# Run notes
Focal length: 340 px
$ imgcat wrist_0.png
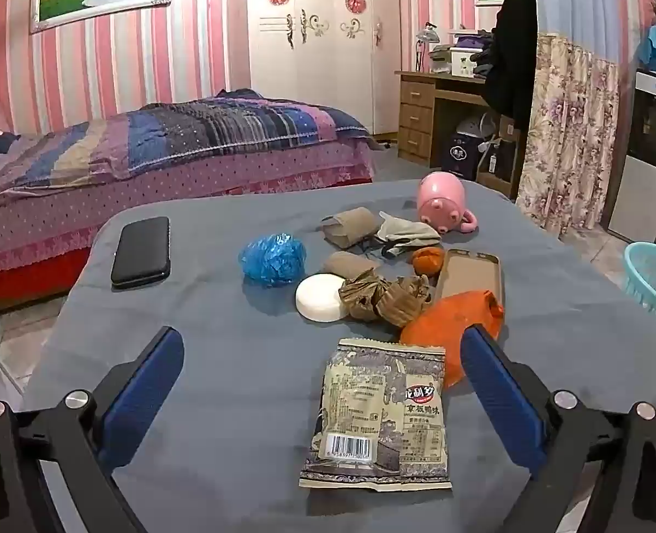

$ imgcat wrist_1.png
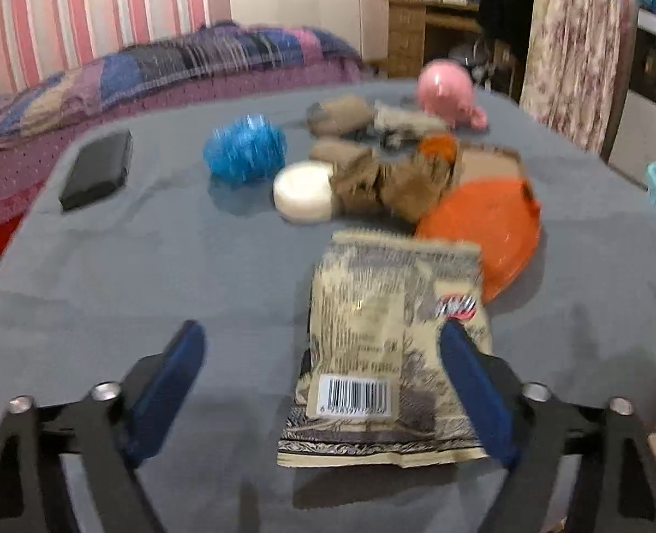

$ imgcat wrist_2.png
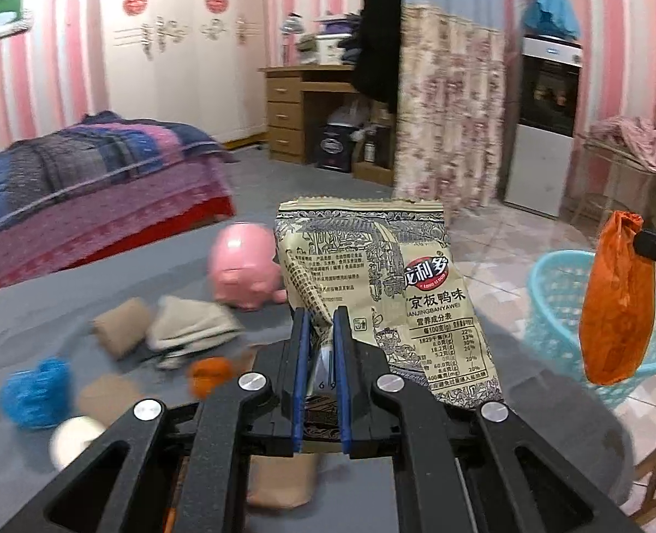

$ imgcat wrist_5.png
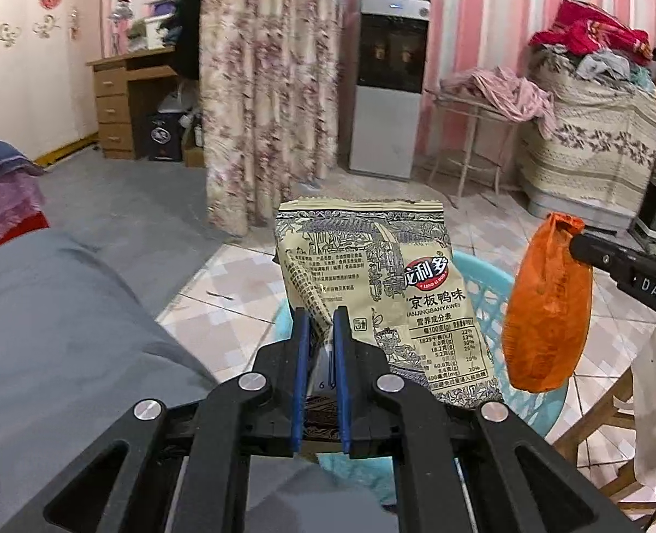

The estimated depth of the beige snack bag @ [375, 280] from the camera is 13.5 cm.
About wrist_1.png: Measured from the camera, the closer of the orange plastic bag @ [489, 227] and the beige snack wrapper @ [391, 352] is the beige snack wrapper.
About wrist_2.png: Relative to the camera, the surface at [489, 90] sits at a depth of 129.5 cm.
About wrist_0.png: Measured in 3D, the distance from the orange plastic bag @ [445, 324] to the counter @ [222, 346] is 20.1 cm.
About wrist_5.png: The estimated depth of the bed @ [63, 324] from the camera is 23.0 cm.
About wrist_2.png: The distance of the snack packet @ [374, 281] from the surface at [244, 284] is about 21.7 cm.
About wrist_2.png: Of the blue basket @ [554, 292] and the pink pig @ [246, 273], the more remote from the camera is the blue basket.
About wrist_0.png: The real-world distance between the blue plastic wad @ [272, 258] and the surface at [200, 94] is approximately 301.2 cm.
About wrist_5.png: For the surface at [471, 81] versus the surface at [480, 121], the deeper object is the surface at [480, 121].
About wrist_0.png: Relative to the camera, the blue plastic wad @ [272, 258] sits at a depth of 35.0 cm.
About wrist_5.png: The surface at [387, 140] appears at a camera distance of 169.7 cm.
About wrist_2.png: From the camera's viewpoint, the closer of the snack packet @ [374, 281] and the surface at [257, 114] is the snack packet @ [374, 281].
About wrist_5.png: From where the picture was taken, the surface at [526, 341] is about 19.8 cm away.
